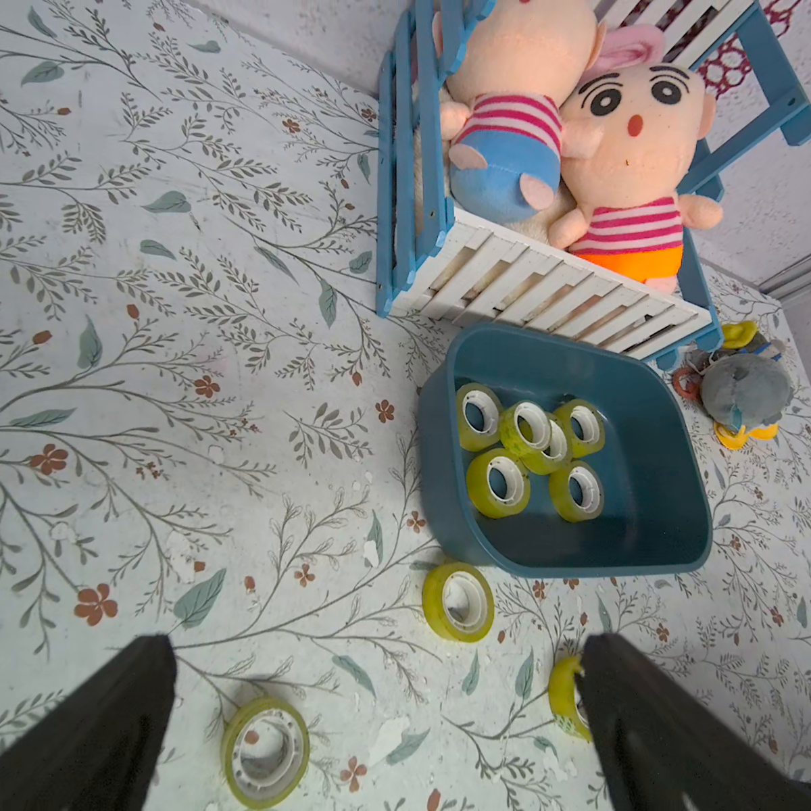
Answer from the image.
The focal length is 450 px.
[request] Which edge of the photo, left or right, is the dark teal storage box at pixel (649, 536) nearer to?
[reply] right
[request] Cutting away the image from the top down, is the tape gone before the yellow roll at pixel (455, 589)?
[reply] no
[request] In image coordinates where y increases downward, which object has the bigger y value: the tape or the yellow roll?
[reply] the tape
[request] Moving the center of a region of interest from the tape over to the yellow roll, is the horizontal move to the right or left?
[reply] right
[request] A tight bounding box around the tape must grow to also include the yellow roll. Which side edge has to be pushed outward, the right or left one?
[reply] right
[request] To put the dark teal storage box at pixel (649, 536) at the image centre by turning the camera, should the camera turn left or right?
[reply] right
